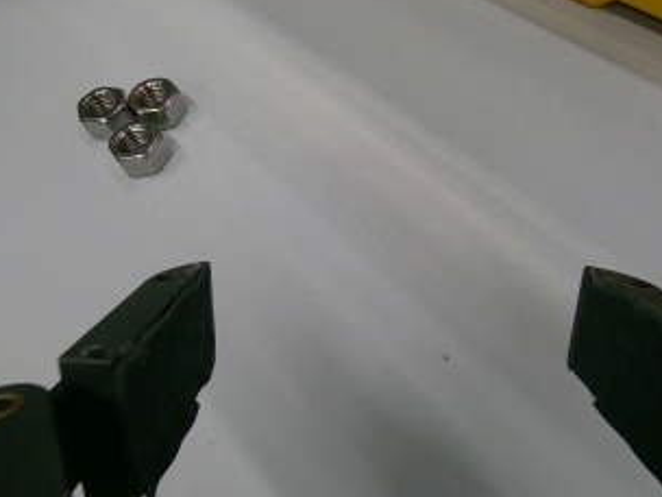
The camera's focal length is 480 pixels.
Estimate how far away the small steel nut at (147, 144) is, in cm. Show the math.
True size: about 2.0 cm
Edges: (121, 162), (163, 134)
Size in the image = sqrt((163 - 121)^2 + (162 - 134)^2) = 50 px
Distance from the camera = focal length * true size / size in the image = 480 * 2.0 / 50 = 19.2 cm
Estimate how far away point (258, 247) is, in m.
0.177
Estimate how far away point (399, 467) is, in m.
0.137
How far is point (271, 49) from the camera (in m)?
0.233
